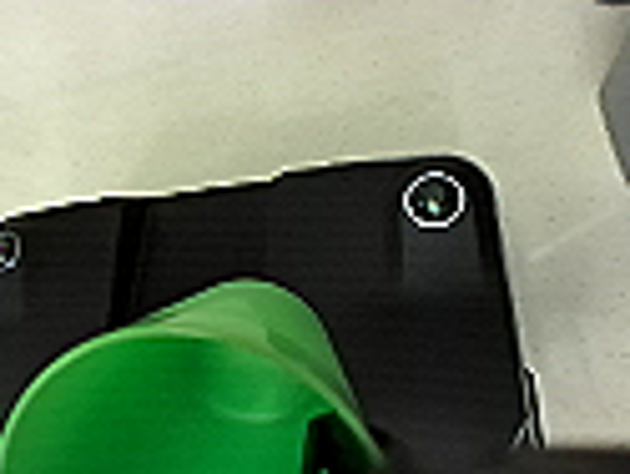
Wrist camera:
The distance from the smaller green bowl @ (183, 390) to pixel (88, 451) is 3.6 cm.
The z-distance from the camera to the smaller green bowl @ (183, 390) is 16.5 cm.
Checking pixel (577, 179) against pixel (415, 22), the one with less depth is pixel (577, 179).
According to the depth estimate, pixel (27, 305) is 55.9 cm from the camera.
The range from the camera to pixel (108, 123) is 94.1 cm.
